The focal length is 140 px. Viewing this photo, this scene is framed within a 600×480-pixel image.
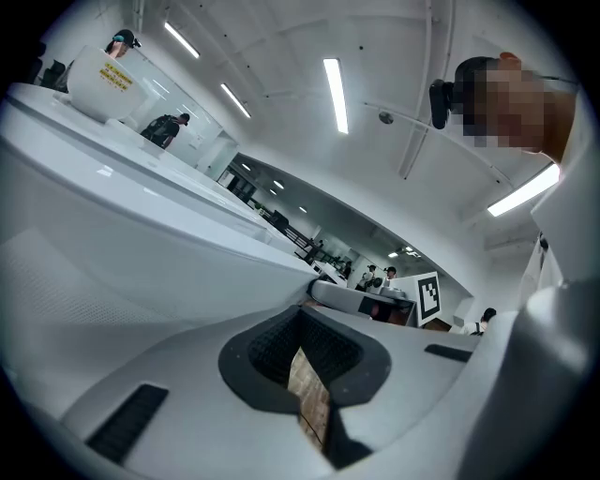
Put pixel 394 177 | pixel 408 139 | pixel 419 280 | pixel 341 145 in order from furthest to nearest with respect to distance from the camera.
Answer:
pixel 341 145
pixel 394 177
pixel 408 139
pixel 419 280

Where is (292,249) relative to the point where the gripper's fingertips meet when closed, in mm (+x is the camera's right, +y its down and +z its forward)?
(-22, -29, 177)

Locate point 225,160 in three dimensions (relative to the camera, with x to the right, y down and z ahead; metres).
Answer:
(-2.824, -2.981, 4.708)

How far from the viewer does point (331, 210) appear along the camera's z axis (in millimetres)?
4554

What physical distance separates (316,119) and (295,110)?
2.275 feet

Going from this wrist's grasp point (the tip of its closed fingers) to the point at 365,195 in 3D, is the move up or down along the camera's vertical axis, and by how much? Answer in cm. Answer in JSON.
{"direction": "up", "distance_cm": 101.8}

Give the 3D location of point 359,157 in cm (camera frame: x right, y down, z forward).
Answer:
(146.0, -193.6, 300.3)

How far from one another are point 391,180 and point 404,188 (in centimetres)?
34.7

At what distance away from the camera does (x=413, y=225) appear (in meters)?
2.53

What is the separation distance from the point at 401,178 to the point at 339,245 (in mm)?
2695

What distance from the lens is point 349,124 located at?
252.3cm

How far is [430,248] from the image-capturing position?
234.6 centimetres

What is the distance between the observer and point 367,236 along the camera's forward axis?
4.28 meters

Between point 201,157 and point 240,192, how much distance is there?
194.8 centimetres

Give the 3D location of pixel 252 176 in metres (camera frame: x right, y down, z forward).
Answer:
(-1.950, -2.593, 5.551)

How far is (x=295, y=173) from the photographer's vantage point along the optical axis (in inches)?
144.83

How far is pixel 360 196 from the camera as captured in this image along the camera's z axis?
3.00 meters

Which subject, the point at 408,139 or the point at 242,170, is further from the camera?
the point at 242,170

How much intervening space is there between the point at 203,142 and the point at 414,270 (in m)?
8.21

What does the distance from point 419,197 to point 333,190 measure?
6.472 feet

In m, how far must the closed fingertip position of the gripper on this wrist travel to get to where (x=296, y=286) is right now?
0.04

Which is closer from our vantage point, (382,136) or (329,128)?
(382,136)

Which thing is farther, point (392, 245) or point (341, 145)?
point (392, 245)

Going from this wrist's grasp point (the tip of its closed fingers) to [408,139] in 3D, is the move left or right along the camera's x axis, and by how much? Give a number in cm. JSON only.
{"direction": "right", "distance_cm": 200.3}

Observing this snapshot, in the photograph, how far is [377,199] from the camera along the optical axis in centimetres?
285.3

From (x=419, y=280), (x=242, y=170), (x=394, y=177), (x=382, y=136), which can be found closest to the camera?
(x=419, y=280)

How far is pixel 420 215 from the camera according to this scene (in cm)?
246.8
